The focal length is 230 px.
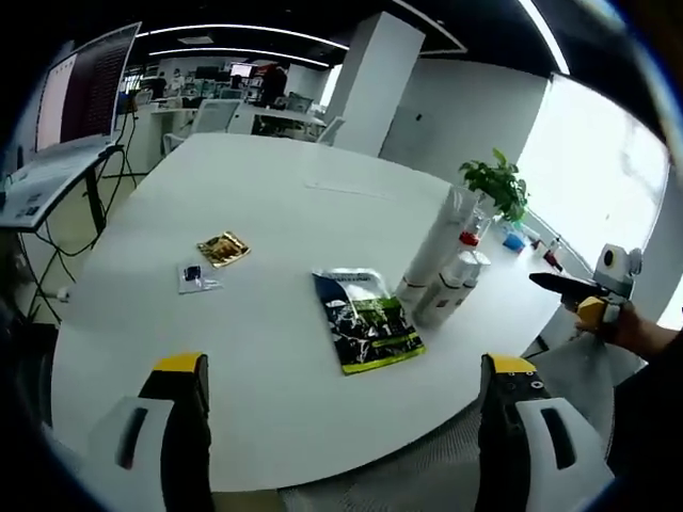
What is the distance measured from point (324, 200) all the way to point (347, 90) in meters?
2.818

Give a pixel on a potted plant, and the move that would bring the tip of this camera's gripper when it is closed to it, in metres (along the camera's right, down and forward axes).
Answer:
[497,188], offset (0.709, -0.363, 0.717)

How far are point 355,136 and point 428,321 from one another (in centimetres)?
308.9

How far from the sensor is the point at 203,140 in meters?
0.693

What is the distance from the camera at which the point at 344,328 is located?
0.259 m

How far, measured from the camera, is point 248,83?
3.125 metres

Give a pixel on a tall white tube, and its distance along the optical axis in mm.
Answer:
[437, 243], 273 mm

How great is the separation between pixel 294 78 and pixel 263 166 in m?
5.688

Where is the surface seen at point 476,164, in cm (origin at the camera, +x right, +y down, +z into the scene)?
(68.5, -47.5, 96.8)

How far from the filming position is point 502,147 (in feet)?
6.579

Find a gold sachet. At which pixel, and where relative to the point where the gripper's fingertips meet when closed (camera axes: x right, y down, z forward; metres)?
(224, 249), offset (-0.176, -0.060, 0.175)

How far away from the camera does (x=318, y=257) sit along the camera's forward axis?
1.158 feet

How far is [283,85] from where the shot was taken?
10.530 feet

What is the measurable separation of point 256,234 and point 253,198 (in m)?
0.130

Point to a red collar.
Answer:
(469, 240)

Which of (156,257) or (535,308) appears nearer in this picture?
(156,257)

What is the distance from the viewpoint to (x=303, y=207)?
46.7cm

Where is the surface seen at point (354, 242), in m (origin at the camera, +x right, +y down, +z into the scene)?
(0.017, -0.024, 0.420)

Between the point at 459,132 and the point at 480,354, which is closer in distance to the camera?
the point at 480,354

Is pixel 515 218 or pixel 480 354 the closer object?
pixel 480 354

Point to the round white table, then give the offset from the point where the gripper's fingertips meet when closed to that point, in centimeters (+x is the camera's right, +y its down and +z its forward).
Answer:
[267, 203], offset (-16.0, -15.9, 31.6)

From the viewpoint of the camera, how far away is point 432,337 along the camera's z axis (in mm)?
292

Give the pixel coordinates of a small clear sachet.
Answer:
(194, 278)
